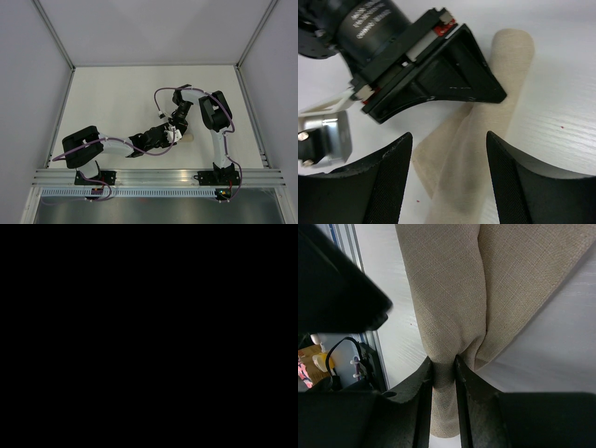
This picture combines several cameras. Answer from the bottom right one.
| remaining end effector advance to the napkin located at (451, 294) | 14 millimetres. |
